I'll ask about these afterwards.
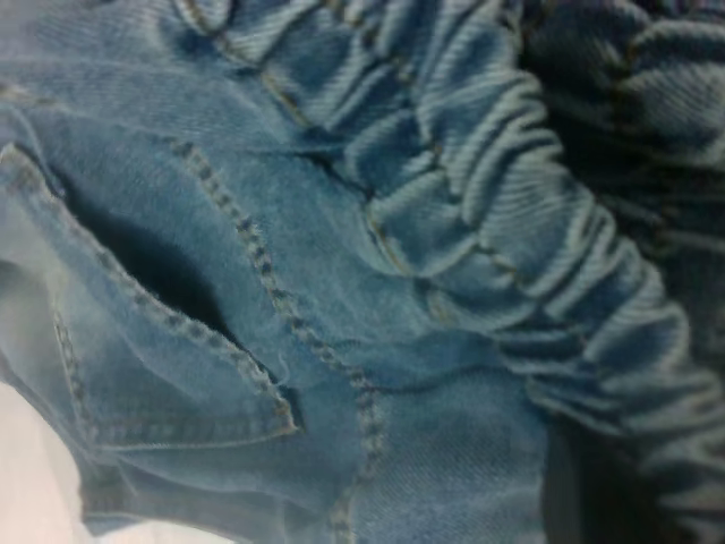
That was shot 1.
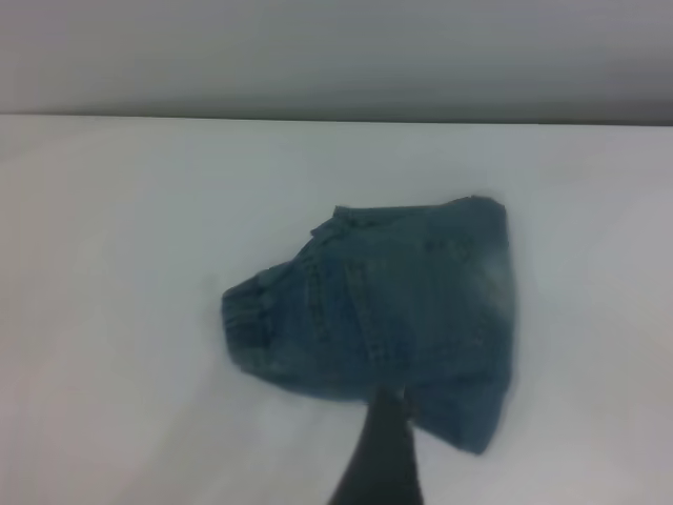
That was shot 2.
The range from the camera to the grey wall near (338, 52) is 75 cm.
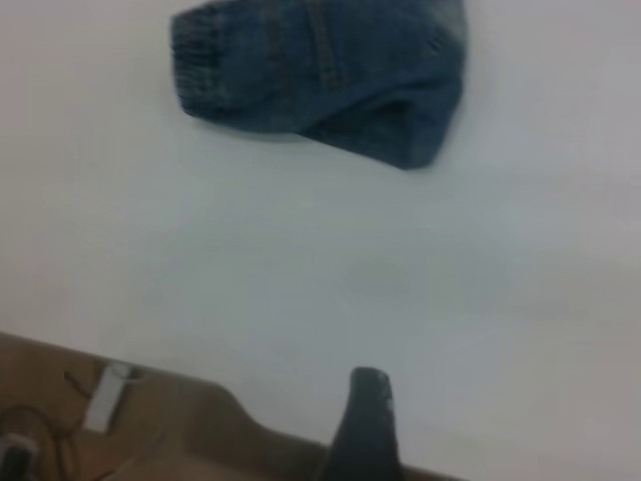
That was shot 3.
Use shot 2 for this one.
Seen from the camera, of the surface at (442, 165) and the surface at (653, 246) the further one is the surface at (442, 165).
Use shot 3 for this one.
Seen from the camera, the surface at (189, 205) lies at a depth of 61 cm.
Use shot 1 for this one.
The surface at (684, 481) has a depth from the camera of 10 cm.
